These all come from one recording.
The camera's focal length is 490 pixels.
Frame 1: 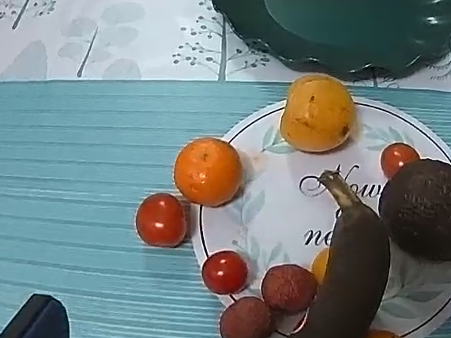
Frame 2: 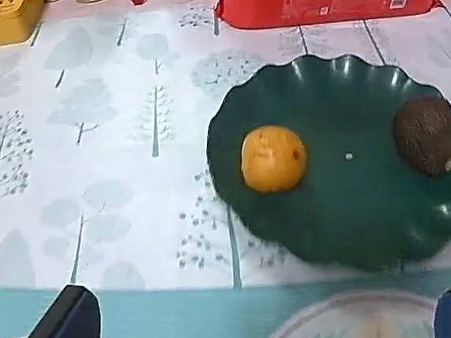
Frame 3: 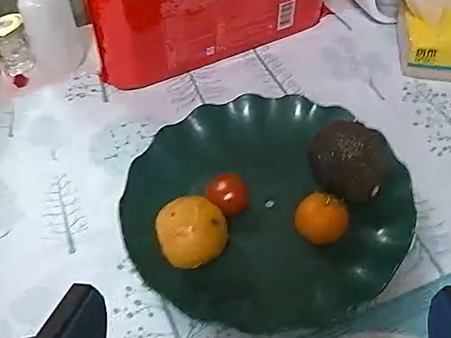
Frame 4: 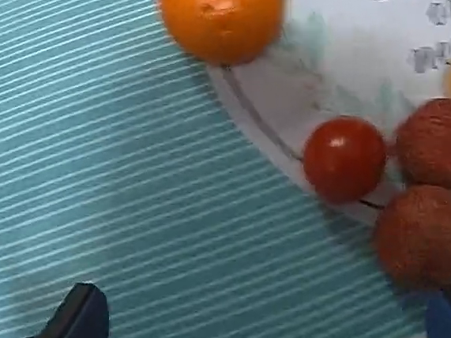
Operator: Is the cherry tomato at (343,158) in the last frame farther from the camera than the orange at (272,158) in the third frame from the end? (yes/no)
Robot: No.
